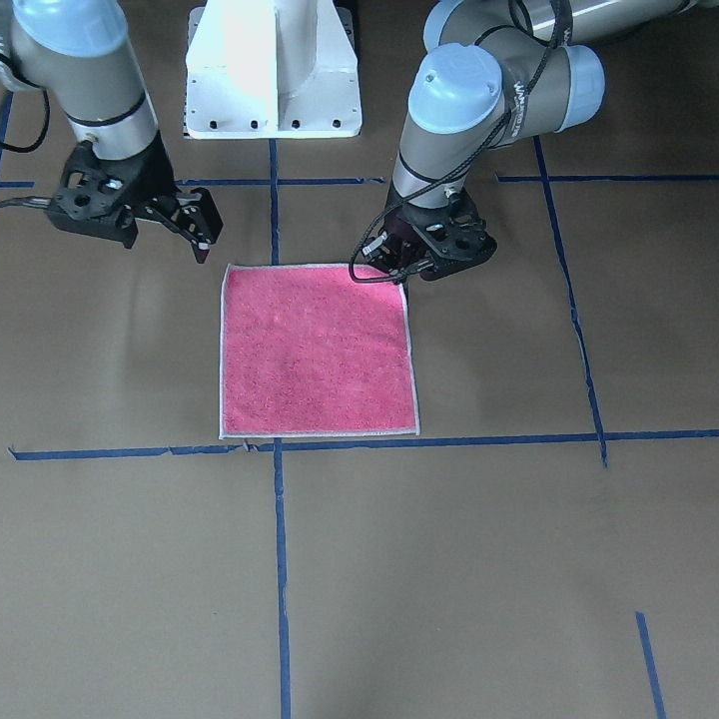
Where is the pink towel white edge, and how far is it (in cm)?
(309, 351), 88.5 cm
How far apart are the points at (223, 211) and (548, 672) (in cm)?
71.0
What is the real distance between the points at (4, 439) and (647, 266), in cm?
87.6
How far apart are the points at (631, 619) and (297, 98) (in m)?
0.831
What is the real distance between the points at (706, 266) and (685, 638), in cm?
50.7
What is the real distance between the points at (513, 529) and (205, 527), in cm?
35.9
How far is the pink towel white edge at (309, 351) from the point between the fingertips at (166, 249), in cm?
21.8
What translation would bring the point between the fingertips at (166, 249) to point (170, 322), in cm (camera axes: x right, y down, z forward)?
-1.5, 7.9, 8.8
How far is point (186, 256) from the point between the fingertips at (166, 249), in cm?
13.8
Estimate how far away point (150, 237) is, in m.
0.954
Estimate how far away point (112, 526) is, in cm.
78.7
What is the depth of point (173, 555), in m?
0.779
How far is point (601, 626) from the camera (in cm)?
75.9
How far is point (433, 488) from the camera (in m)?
0.819
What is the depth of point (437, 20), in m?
0.756
